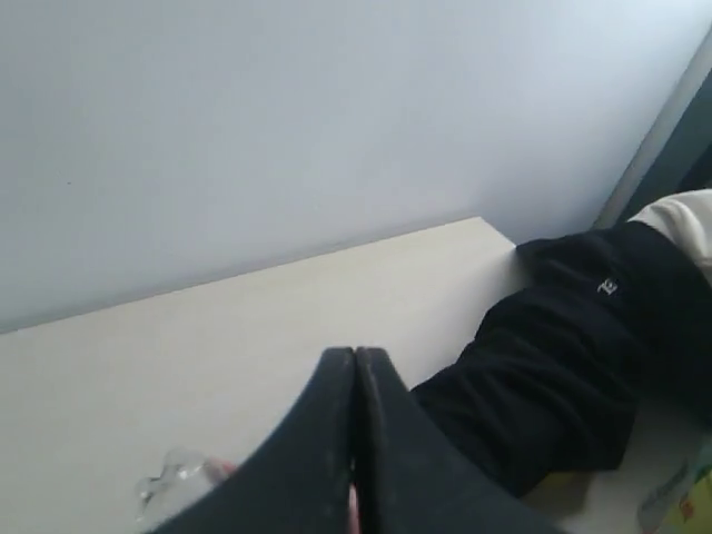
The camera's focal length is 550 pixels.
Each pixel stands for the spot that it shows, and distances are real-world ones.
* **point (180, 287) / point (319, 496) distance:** 66.7 cm.
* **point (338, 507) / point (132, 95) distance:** 50.5 cm.
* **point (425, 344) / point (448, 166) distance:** 30.4 cm.
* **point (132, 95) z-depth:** 49.8 cm.
